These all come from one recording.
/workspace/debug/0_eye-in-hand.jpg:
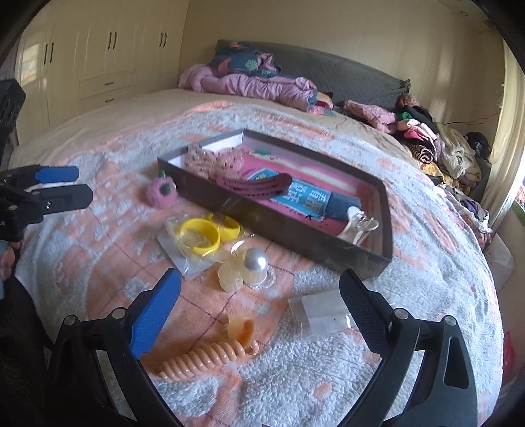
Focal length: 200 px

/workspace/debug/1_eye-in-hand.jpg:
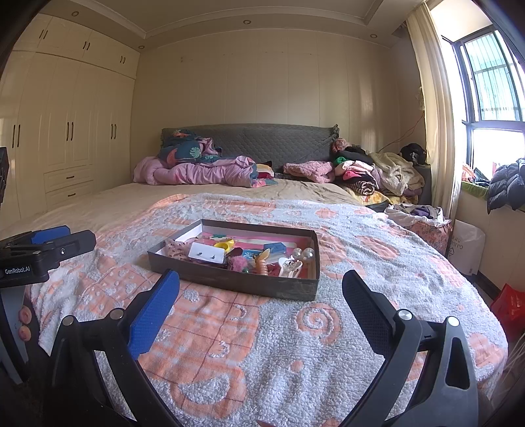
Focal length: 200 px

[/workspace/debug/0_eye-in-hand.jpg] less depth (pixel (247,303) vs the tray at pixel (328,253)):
pixel (247,303)
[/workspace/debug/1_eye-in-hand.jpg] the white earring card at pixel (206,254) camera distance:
36 cm
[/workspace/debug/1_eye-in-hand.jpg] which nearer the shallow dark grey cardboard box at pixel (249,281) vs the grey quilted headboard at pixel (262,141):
the shallow dark grey cardboard box
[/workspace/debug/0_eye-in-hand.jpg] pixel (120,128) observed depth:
45 cm
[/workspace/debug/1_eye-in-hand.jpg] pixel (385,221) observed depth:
68 cm
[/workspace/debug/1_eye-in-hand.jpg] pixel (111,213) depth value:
70 cm
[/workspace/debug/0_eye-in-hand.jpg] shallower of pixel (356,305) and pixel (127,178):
pixel (356,305)
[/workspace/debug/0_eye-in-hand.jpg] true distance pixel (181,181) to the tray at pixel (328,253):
19 cm
